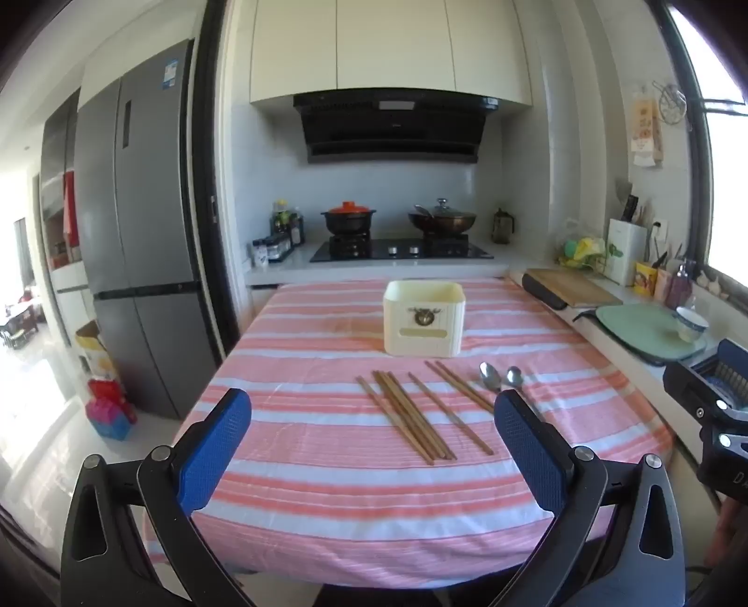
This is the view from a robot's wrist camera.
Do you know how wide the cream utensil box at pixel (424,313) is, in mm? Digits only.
157
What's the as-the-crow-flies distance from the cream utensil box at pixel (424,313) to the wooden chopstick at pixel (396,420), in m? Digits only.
0.214
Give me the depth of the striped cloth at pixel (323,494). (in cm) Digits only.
30.3
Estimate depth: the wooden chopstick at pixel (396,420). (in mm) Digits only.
428
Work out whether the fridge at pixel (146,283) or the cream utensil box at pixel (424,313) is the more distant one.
fridge
